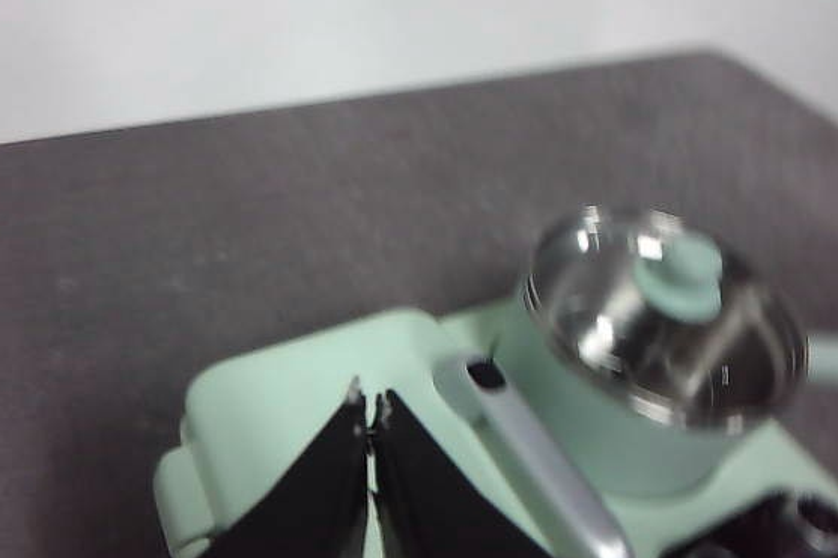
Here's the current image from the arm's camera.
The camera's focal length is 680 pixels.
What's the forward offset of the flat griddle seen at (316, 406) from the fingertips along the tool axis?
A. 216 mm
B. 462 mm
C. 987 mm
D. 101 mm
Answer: A
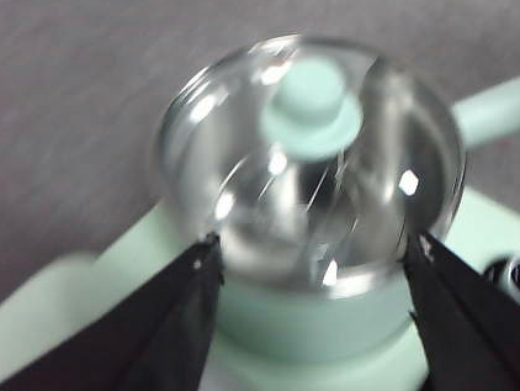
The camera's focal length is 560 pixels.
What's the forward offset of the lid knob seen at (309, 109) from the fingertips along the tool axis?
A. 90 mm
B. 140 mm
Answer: B
